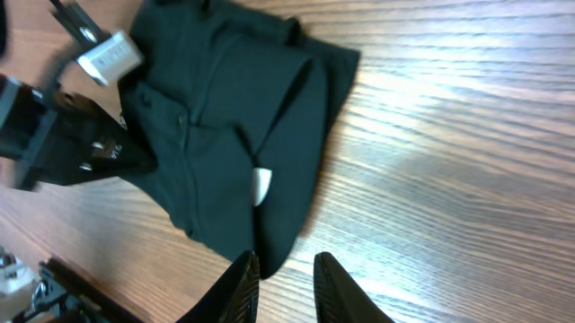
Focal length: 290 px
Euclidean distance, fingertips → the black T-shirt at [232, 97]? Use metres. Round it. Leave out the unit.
0.16
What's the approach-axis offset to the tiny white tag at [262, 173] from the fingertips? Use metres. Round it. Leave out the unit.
0.13
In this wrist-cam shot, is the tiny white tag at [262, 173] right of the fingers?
no
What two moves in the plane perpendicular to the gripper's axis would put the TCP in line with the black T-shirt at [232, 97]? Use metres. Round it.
0.04 to the left, then 0.02 up
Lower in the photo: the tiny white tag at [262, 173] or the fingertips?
the fingertips
